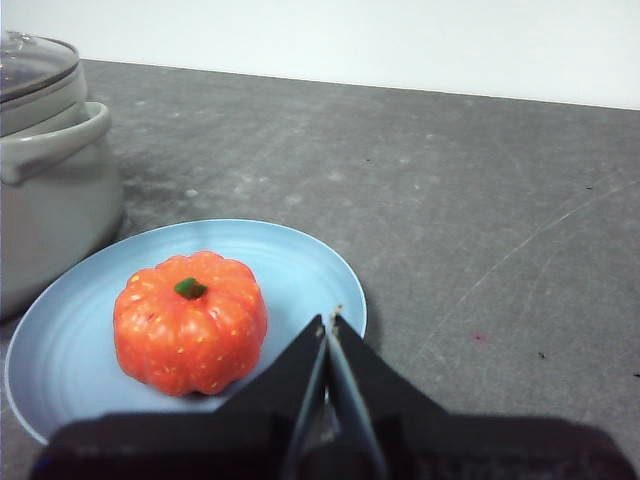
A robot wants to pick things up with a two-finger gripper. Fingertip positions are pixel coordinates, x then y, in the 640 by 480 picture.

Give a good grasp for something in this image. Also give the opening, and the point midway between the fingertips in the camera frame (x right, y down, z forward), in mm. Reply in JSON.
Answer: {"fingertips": [[105, 348], [274, 302]], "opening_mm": 90, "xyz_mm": [-73, 47, 248]}

